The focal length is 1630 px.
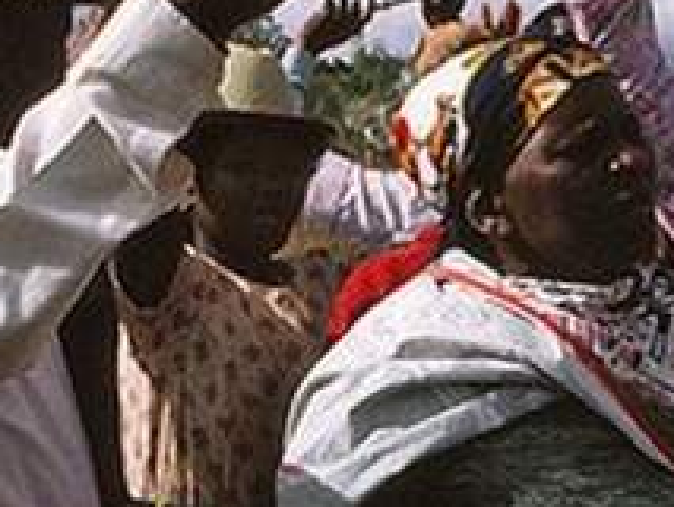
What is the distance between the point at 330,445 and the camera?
2.00 meters

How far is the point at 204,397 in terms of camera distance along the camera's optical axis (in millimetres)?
3105

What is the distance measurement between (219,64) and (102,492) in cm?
101

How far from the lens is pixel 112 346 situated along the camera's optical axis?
258 centimetres

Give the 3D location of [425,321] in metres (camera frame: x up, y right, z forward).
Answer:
(-0.09, 0.11, 2.08)

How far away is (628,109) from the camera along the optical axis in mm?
2205

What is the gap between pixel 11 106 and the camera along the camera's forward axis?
2337mm

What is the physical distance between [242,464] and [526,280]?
3.70ft

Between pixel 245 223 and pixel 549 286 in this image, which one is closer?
pixel 549 286

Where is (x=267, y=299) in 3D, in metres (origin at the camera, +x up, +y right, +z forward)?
(-0.09, -0.14, 3.38)

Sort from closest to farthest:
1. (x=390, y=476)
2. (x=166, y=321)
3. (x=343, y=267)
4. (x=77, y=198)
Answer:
(x=77, y=198) → (x=390, y=476) → (x=166, y=321) → (x=343, y=267)

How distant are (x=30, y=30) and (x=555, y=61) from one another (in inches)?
28.8

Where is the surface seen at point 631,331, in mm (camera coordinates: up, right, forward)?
(-102, 384, 2116)

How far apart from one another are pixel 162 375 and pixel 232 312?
0.20 metres

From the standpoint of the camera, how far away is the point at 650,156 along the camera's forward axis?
2.19 metres

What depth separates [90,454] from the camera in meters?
2.38

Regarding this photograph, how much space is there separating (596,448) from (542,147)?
405 millimetres

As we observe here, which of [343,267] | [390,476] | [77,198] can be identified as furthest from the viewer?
[343,267]

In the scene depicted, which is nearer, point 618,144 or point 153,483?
point 618,144

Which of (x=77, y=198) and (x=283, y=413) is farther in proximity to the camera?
(x=283, y=413)

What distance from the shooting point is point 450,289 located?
2.13 m

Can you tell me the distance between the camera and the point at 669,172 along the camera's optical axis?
8.61 ft

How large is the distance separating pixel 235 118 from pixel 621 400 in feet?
5.90
